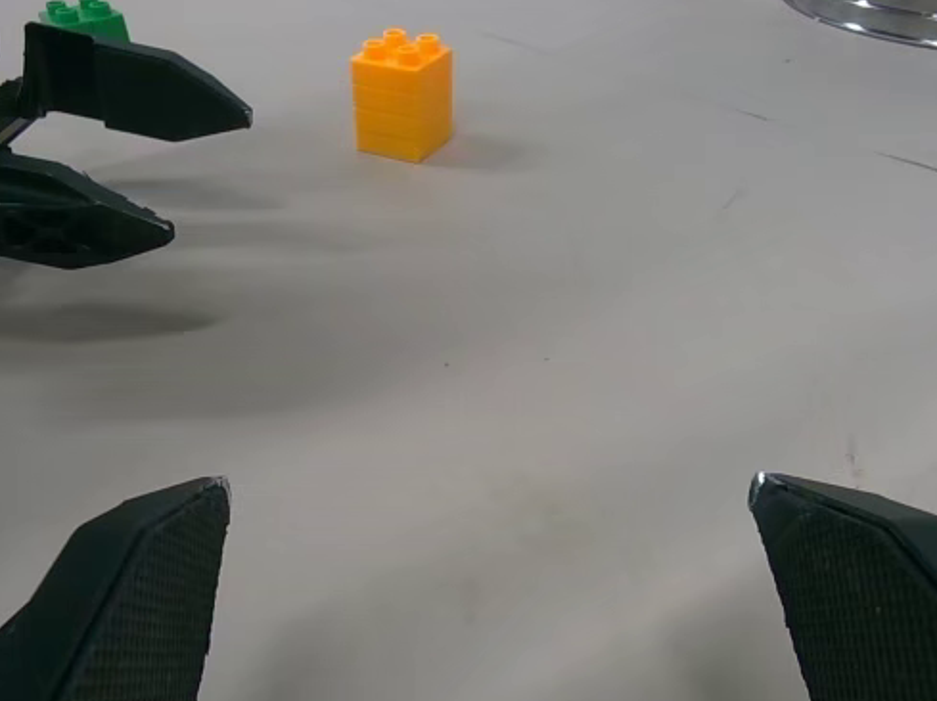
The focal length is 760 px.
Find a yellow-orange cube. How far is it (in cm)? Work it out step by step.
Position in the image: (401, 73)
Edge pixels: (401, 29), (401, 159)
Apparent span = 159 - 29 = 130 px
Actual span ≈ 4.8 cm
Depth = focal length * actual span / apparent span = 760 * 4.8 / 130 = 28.1 cm
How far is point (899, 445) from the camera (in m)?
0.170
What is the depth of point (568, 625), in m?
0.138
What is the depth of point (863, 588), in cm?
7.7
